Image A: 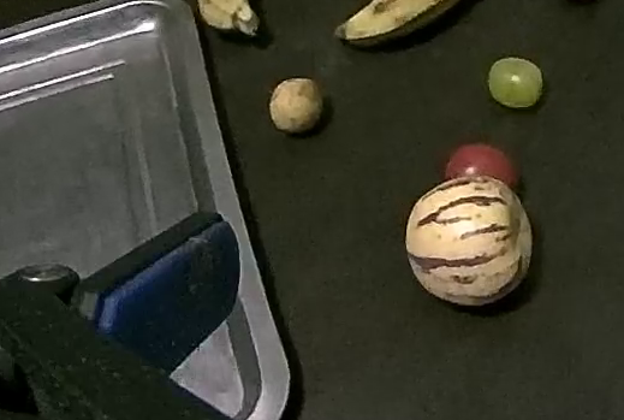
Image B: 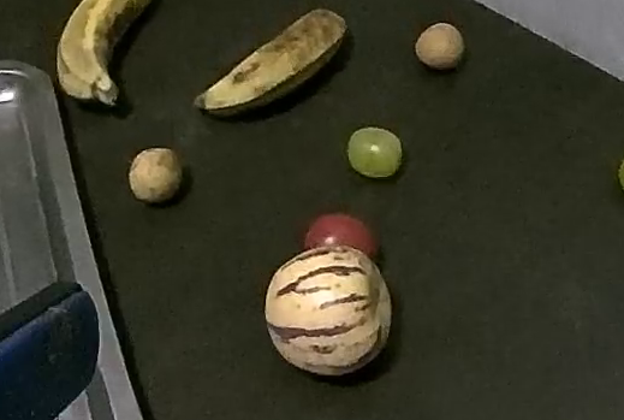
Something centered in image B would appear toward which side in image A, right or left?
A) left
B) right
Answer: B
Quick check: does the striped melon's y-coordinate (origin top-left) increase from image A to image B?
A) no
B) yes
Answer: B
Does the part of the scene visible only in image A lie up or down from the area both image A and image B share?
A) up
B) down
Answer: B
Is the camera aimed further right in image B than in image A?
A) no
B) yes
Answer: B
